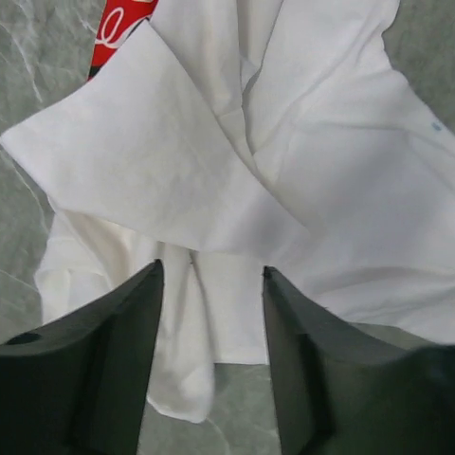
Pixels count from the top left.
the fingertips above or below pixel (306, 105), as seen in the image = below
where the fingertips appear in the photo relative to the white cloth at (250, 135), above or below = below
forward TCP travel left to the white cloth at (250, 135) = 138 millimetres
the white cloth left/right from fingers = 21 millimetres right
